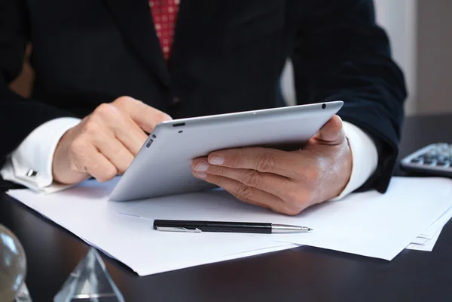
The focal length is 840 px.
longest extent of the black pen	137 millimeters
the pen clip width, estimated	3 millimeters
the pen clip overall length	39 millimeters
